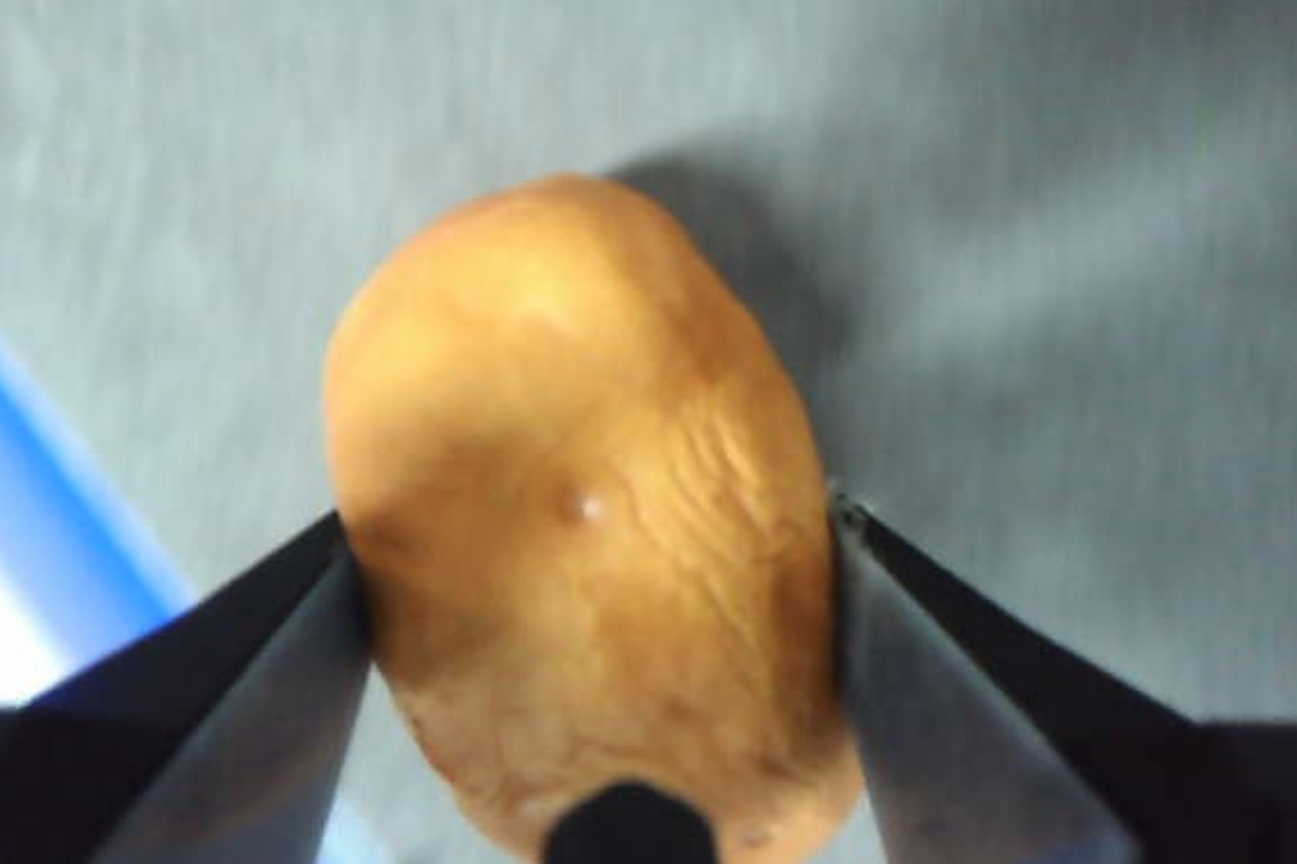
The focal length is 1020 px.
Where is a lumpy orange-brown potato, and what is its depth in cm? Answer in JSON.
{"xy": [582, 495], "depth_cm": 10.2}
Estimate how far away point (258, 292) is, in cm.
15.8
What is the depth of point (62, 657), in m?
0.178
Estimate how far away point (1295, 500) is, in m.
0.152
